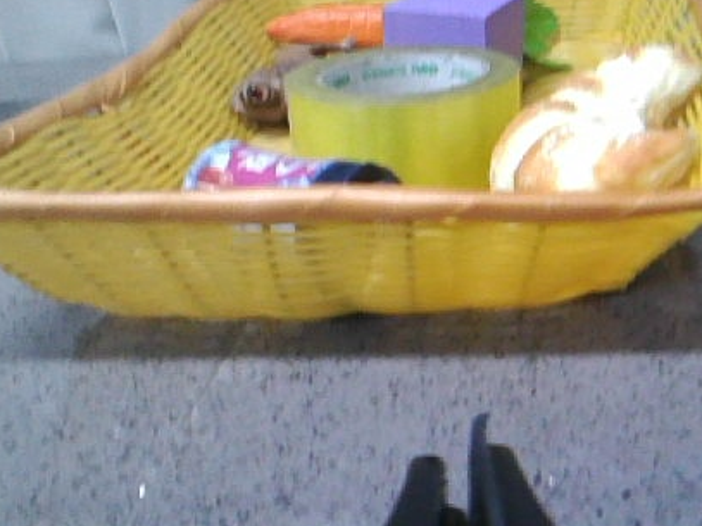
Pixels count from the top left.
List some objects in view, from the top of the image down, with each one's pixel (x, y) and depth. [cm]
1. orange carrot: [330, 23], 54.4 cm
2. yellow tape roll: [437, 116], 36.0 cm
3. bread roll: [601, 128], 29.8 cm
4. purple can: [228, 164], 32.0 cm

